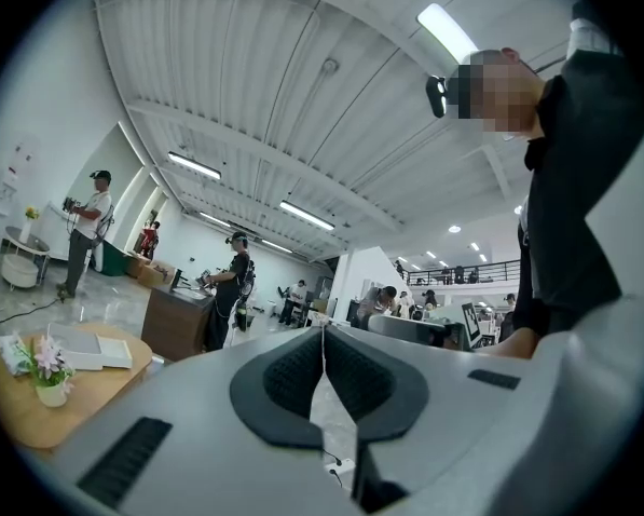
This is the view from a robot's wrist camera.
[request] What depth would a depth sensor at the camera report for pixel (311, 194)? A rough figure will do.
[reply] 10 feet
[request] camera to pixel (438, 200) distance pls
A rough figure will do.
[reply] 7 feet
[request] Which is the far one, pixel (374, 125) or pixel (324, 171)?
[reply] pixel (324, 171)
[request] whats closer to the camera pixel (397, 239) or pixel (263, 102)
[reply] pixel (263, 102)
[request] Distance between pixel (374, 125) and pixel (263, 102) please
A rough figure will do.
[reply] 4 feet
